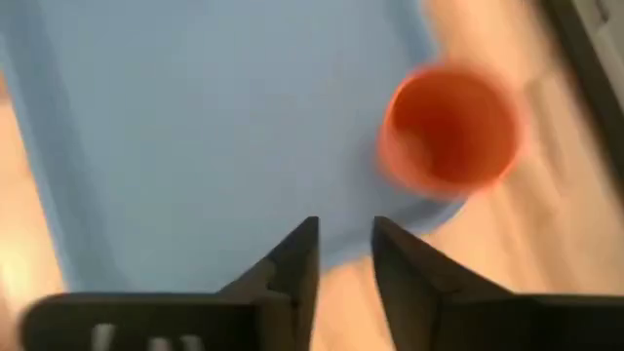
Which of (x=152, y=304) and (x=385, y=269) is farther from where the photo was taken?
(x=385, y=269)

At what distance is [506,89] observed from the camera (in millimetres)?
293

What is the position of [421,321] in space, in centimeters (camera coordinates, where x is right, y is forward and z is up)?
(2.4, 6.8, -3.1)

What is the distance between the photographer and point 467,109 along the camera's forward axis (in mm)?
216

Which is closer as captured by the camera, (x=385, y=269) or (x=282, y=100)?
(x=385, y=269)

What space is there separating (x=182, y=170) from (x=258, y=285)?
24.6cm

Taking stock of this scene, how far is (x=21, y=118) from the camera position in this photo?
0.26 m

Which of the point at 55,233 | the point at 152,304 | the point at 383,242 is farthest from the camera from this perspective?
the point at 55,233

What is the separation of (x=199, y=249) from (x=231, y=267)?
0.107ft

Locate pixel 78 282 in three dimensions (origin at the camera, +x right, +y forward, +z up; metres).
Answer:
(-0.189, 0.252, -0.085)

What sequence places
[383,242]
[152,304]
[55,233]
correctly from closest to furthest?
[152,304]
[383,242]
[55,233]

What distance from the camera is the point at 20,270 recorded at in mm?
271

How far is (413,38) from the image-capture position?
291 millimetres

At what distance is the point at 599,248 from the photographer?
281mm

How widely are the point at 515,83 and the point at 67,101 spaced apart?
413mm

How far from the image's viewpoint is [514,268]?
27.9 cm

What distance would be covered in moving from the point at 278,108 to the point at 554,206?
0.872 ft

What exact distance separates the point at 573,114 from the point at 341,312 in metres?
0.28

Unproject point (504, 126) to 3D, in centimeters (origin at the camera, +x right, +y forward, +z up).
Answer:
(11.7, 19.1, 3.1)

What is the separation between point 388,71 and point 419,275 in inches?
10.11

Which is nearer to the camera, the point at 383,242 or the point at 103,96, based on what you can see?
the point at 383,242

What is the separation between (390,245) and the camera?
8.5 centimetres

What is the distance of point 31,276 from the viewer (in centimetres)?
27.1
